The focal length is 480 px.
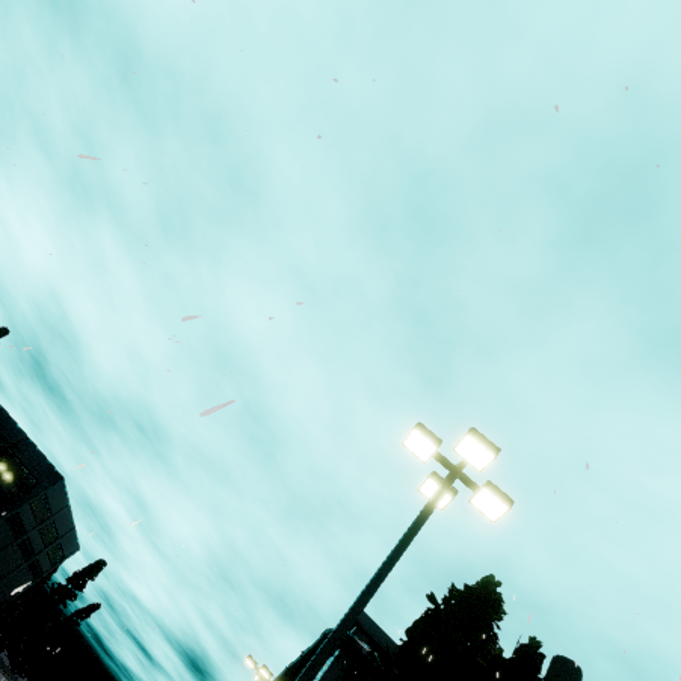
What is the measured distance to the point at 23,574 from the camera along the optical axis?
70.6 metres

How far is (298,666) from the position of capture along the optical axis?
3311 centimetres

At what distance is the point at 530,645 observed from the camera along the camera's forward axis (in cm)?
1609

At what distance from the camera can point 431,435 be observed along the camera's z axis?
32.7 ft

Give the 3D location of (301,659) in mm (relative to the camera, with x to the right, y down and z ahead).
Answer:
(-2485, 21319, 32384)

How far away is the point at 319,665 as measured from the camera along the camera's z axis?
693cm

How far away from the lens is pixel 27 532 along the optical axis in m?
64.1

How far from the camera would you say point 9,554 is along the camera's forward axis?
64.4 metres

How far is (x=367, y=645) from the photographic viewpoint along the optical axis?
28579 mm

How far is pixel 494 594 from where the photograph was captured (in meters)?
20.2
